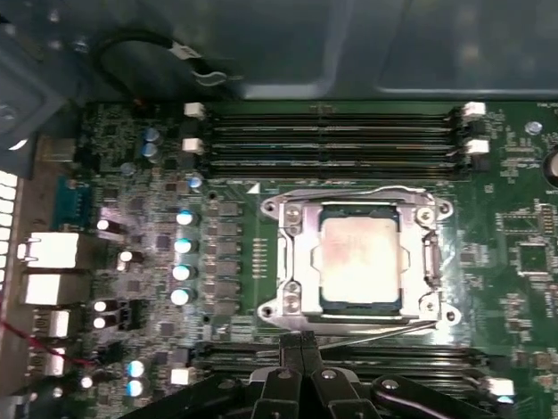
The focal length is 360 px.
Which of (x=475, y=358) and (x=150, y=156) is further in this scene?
(x=150, y=156)

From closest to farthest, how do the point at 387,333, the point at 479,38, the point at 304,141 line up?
the point at 479,38 < the point at 387,333 < the point at 304,141

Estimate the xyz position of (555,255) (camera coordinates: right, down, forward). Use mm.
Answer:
(145, 24, 184)

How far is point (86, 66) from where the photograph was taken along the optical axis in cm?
16.5

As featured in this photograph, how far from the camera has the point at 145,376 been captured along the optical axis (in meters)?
0.179

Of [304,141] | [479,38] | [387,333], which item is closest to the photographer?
[479,38]

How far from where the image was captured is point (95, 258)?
188 mm

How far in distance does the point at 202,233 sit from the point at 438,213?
12.7 cm

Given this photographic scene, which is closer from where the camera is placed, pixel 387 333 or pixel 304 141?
pixel 387 333

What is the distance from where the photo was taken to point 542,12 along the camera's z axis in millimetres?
138

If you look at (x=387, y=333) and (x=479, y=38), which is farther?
(x=387, y=333)

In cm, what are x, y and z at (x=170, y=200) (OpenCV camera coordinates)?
(-6.0, -0.5, 19.7)

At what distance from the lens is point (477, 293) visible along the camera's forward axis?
182mm

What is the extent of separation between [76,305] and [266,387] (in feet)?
0.412

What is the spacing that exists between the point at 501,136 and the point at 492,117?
0.012m

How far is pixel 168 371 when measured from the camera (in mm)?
180

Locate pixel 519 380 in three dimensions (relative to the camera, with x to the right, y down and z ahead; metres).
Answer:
(0.120, 0.085, 0.174)

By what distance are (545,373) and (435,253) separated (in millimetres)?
80

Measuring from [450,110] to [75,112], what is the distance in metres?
0.213

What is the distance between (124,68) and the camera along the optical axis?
0.574 ft

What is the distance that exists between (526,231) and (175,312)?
19.2 centimetres

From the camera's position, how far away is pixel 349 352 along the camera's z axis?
0.581 ft

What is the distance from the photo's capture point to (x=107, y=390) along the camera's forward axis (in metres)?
0.180
